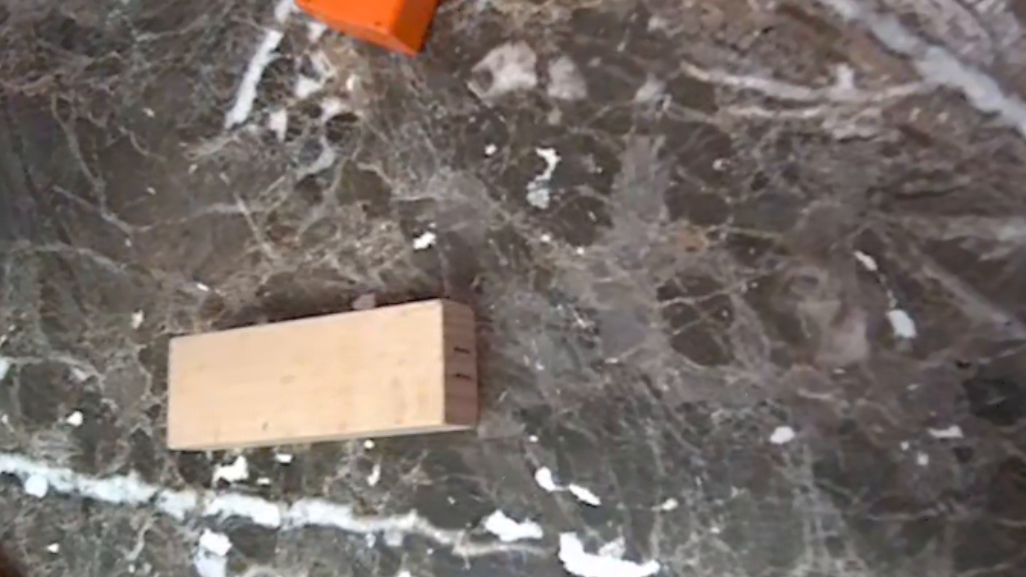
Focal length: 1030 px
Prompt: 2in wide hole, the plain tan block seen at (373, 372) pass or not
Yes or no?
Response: yes

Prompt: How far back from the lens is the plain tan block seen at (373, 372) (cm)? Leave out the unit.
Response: 21.8

